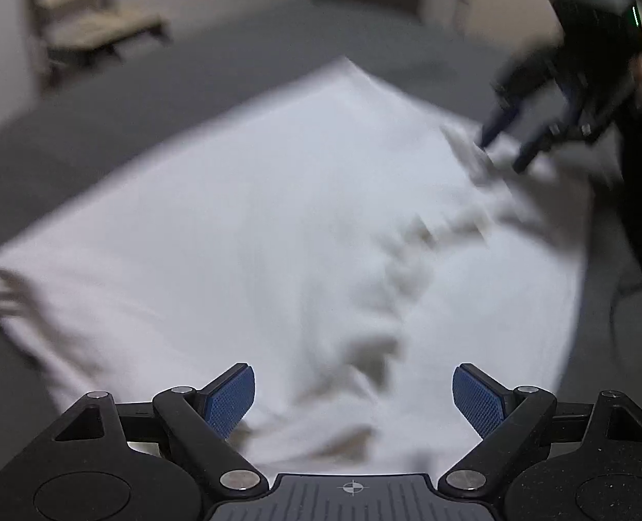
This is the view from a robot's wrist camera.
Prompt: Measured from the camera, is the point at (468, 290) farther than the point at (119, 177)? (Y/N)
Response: N

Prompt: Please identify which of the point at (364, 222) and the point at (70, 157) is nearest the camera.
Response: the point at (364, 222)

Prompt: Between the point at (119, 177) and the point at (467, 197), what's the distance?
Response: 12.1 inches

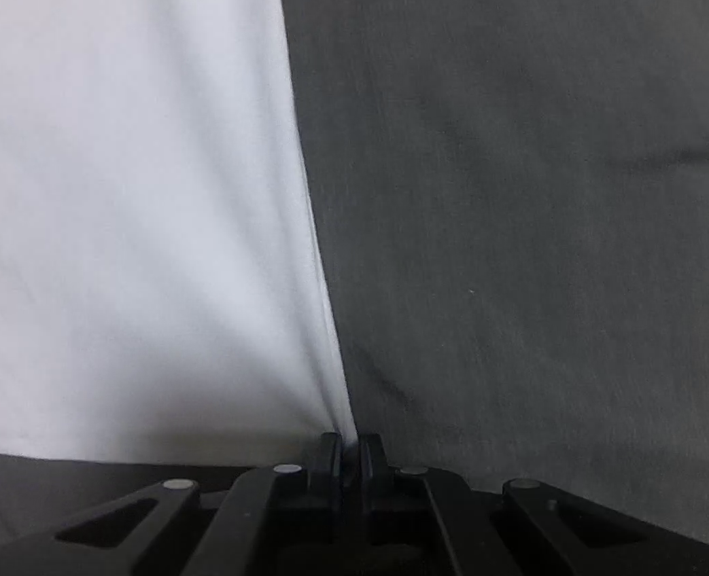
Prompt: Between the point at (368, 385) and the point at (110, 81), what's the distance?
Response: 5.7 inches

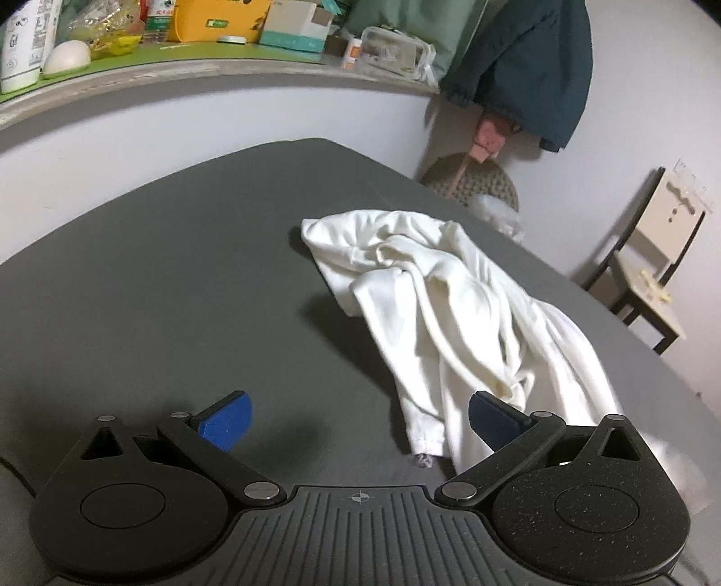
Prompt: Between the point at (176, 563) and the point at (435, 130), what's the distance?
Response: 62.7 inches

